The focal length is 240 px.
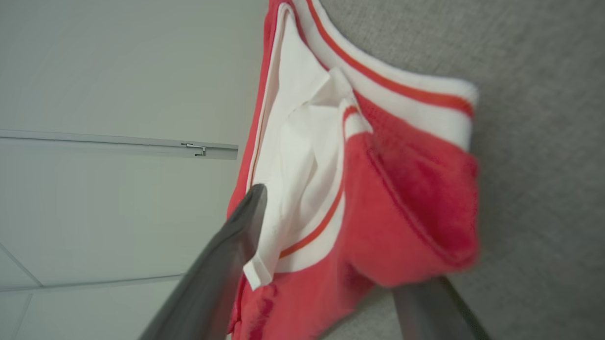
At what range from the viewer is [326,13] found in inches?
4.71

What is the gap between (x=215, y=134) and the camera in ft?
2.569

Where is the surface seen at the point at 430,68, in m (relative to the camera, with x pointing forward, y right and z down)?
(0.074, 0.040, -0.032)

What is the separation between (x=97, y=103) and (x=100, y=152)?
0.541ft

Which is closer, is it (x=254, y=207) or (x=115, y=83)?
(x=254, y=207)

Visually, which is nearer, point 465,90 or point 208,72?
point 465,90

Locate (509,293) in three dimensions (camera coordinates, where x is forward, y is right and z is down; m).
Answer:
(0.062, 0.056, 0.033)

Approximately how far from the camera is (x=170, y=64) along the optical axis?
60.7 cm

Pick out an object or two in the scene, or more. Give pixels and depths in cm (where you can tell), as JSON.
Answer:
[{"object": "grey cloth-covered counter", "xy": [546, 167], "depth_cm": 5.1}, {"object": "pale wall", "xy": [115, 69], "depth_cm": 58.2}, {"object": "red garment", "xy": [413, 201]}]

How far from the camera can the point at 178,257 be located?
1176mm

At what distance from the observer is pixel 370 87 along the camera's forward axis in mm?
96

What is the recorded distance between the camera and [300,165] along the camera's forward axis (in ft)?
0.368

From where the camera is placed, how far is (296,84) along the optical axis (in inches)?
5.00

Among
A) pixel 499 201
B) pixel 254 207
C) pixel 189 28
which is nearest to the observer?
pixel 499 201

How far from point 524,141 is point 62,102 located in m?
0.862

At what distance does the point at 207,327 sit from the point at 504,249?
0.078m

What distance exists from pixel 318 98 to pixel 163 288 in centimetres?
141.3

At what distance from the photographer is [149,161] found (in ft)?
2.566
